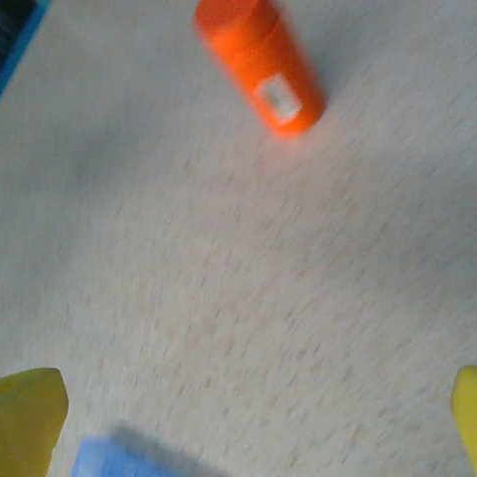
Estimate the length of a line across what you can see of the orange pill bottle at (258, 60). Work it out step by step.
Actual span ≈ 4.6 cm
Edges: (233, 80), (291, 36)
Span in pixels = √((291 − 233)² + (80 − 36)²) = 73 px
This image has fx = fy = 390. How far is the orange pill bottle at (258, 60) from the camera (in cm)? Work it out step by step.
Depth = focal length × actual span ÷ span in pixels = 390 × 4.6 ÷ 73 = 24.6 cm
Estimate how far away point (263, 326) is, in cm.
26.5
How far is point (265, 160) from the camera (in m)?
0.315
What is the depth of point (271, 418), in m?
0.240
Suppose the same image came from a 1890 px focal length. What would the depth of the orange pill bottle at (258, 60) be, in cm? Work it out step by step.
Depth = focal length × actual span ÷ span in pixels = 1890 × 4.6 ÷ 73 = 119.1 cm
